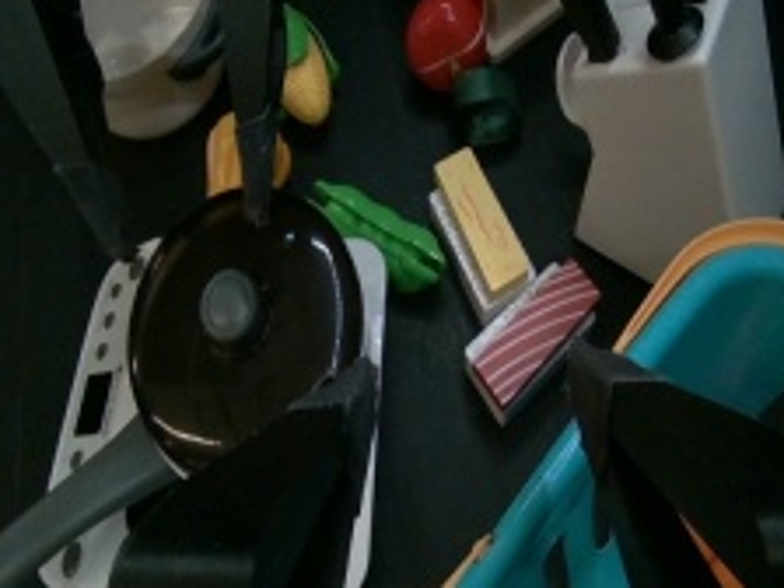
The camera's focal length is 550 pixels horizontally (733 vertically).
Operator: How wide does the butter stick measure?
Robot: 2.5 cm
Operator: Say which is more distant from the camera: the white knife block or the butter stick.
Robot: the butter stick
